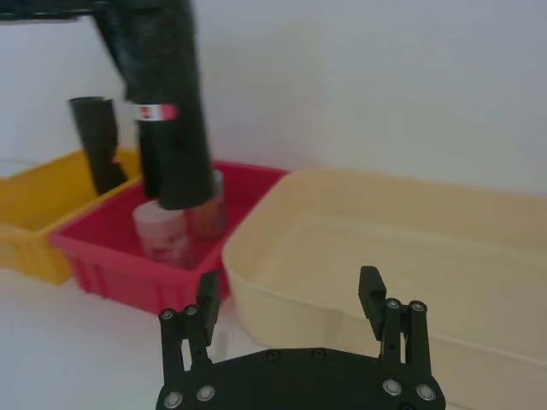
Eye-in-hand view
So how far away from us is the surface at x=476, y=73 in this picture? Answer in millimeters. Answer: About 352 mm from the camera.
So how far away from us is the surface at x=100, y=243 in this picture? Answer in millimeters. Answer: About 403 mm from the camera.
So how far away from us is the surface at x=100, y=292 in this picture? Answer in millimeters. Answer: About 348 mm from the camera.
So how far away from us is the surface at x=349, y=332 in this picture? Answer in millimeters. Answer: About 228 mm from the camera.
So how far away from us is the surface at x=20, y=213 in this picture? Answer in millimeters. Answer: About 495 mm from the camera.
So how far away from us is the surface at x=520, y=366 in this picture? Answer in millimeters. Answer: About 196 mm from the camera.
